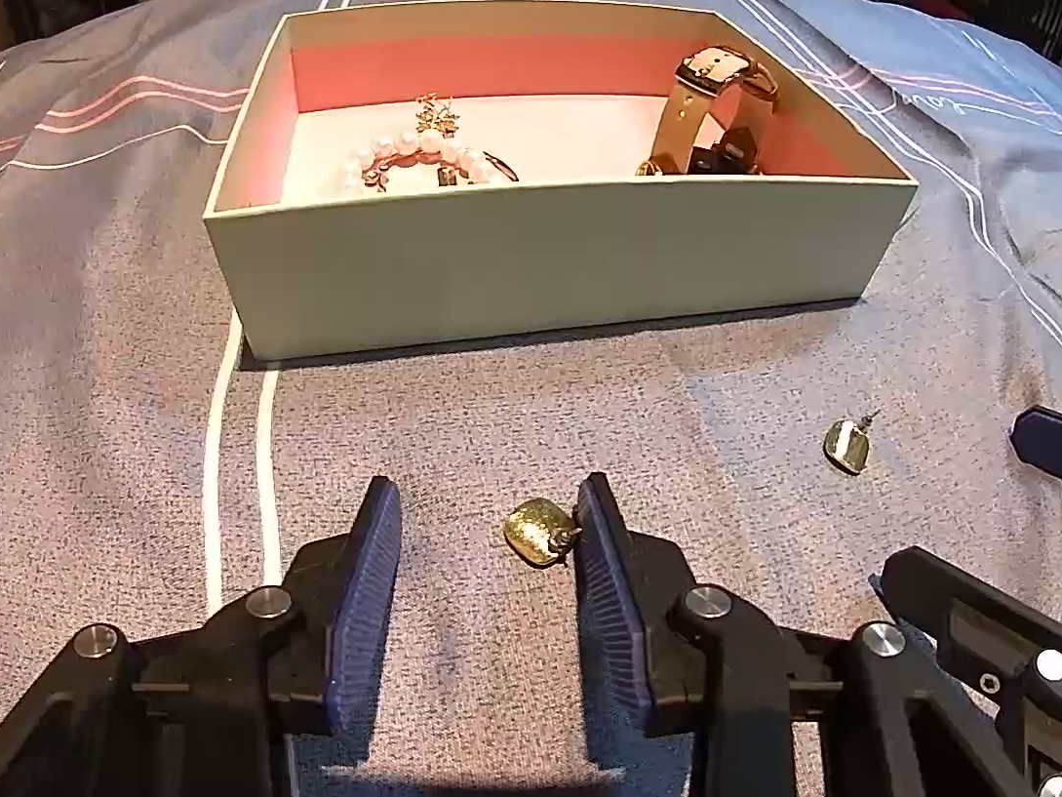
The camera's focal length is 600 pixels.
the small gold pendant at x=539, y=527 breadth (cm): 1.4
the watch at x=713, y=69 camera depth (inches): 6.9
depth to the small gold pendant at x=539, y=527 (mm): 121
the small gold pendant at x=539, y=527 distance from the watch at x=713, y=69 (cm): 15.3
